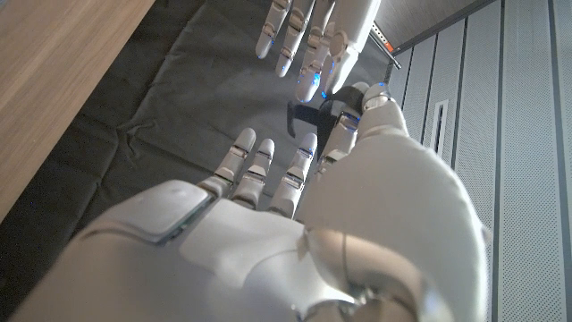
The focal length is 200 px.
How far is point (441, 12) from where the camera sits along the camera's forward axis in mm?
1433

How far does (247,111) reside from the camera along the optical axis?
1.950 feet

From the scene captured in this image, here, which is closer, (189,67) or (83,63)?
(83,63)

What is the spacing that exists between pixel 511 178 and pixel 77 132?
5.115 ft

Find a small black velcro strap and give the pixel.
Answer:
[311, 114]

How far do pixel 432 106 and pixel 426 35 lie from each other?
0.63m

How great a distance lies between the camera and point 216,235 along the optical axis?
0.06 m

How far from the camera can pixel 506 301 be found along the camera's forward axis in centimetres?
79.5

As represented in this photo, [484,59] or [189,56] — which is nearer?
[189,56]

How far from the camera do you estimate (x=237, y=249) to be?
0.06 meters

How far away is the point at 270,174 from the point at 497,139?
1.18 m

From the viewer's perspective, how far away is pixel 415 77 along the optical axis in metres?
1.53

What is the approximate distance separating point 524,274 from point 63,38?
1458 millimetres

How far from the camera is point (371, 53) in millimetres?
852

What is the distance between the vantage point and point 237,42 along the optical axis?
582mm

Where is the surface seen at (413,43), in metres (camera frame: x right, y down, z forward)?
(1.027, -0.956, 1.646)

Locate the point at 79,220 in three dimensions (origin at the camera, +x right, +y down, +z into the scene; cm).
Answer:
(-43.4, 10.0, 40.9)

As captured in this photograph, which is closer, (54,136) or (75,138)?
(54,136)
